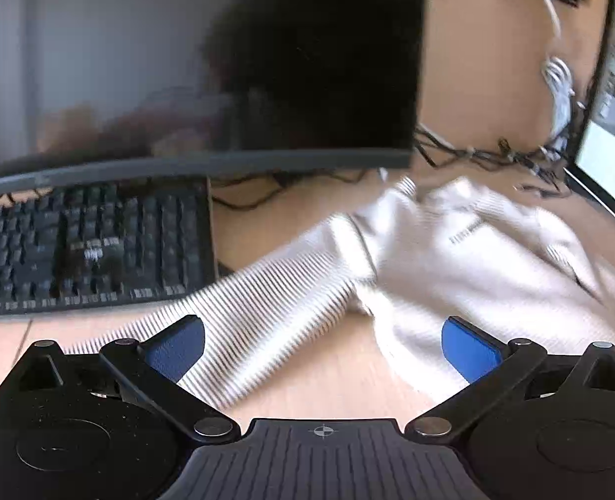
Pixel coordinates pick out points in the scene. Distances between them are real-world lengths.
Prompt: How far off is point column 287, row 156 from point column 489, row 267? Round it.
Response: Roughly 0.21 m.

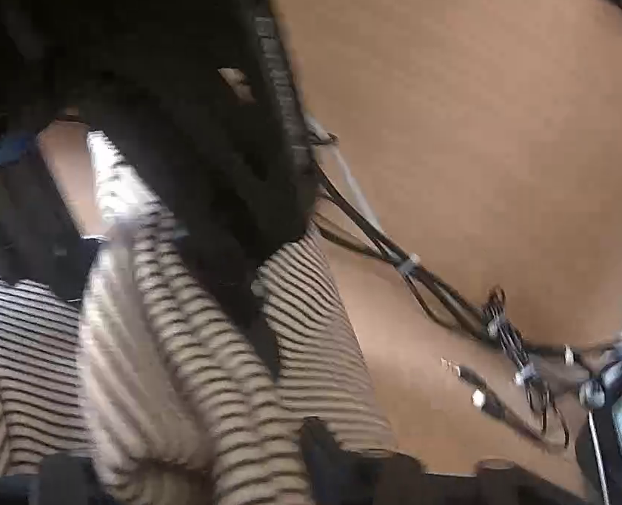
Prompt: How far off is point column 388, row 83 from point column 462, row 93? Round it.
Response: Roughly 0.06 m.

